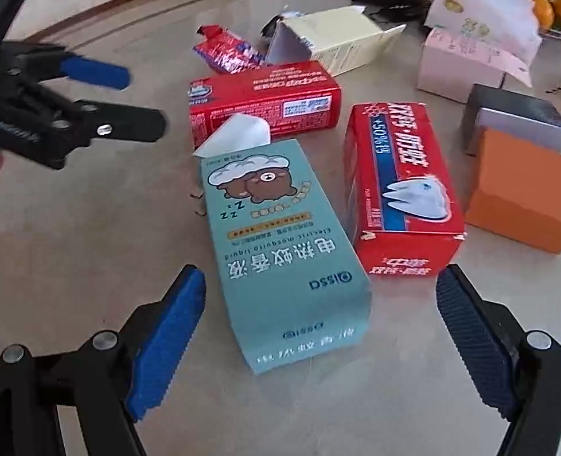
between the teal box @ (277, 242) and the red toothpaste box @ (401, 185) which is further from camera Seen from the camera, of the teal box @ (277, 242) and the red toothpaste box @ (401, 185) the further one is the red toothpaste box.
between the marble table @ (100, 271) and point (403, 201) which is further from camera Seen from the camera, of the marble table @ (100, 271) and point (403, 201) the further one is the marble table @ (100, 271).
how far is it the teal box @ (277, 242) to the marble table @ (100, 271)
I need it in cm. A string stretched from the teal box @ (277, 242) to the marble table @ (100, 271) would measure 11.1 centimeters.
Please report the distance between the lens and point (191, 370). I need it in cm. From the viewpoint of this photo, point (191, 370) is 14.1 centimeters away.
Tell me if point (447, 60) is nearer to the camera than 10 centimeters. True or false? False.
